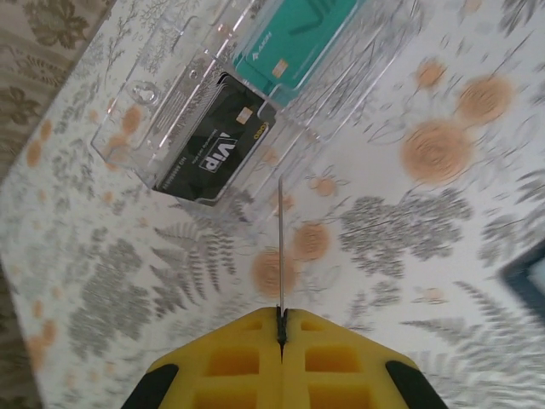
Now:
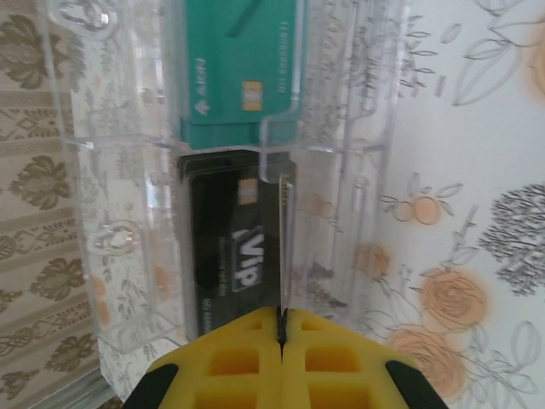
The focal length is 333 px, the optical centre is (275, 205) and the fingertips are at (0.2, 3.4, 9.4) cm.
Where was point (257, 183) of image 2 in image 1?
[251, 115]
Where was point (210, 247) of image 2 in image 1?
[206, 130]
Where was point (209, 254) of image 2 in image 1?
[203, 134]
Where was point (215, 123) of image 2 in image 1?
[255, 68]
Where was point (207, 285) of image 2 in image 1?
[190, 150]
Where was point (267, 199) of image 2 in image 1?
[251, 128]
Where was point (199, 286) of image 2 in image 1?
[186, 147]
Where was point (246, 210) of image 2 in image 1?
[237, 125]
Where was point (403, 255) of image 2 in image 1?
[300, 207]
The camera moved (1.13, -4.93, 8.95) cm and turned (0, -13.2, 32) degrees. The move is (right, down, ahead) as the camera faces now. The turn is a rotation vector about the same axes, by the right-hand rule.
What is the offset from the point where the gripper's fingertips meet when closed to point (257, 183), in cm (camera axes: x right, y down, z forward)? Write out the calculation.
Same point in image 1: (251, 115)
Lens distortion: small
Without the rotation = (251, 115) rotated by (0, 13.2, -32) degrees = (280, 121)
Parallax in y = 121 − 183 = -62 px
Pixels from centre = 121 − 205 = -84 px
Depth = (focal length × move down − pixels from centre × move ahead) ÷ parallax = (333 × (-4.93) − (-84) × 8.95) ÷ (-62) = (-1641.69 − (-751.8)) ÷ (-62) = -889.89 ÷ (-62) = 14.4 cm
Right of the camera = (x − centre x) × depth ÷ focal length = (257 − 275) × 14.4 ÷ 333 = -0.8 cm
Down from the camera = (y − centre y) × depth ÷ focal length = (183 − 205) × 14.4 ÷ 333 = -1.0 cm
Offset = (right, down, depth) − fingertips = (-0.8, -1.0, 14.4) − (0.2, 3.4, 9.4) = (-1.0, -4.4, 5.0) cm
Would closing now pinch that exact spot? no
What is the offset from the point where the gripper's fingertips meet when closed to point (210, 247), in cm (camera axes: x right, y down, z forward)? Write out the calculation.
Same point in image 1: (206, 130)
Lens distortion: small
Without the rotation = (206, 130) rotated by (0, 13.2, -32) degrees = (252, 158)
Parallax in y = 158 − 247 = -89 px
Pixels from centre = 158 − 205 = -47 px
Depth = (focal length × move down − pixels from centre × move ahead) ÷ parallax = (333 × (-4.93) − (-47) × 8.95) ÷ (-89) = (-1641.69 − (-420.65)) ÷ (-89) = -1221.04 ÷ (-89) = 13.7 cm
Right of the camera = (x − centre x) × depth ÷ focal length = (210 − 275) × 13.7 ÷ 333 = -2.7 cm
Down from the camera = (y − centre y) × depth ÷ focal length = (247 − 205) × 13.7 ÷ 333 = 1.7 cm
Offset = (right, down, depth) − fingertips = (-2.7, 1.7, 13.7) − (0.2, 3.4, 9.4) = (-2.9, -1.7, 4.3) cm
Would closing now pinch that exact spot? no
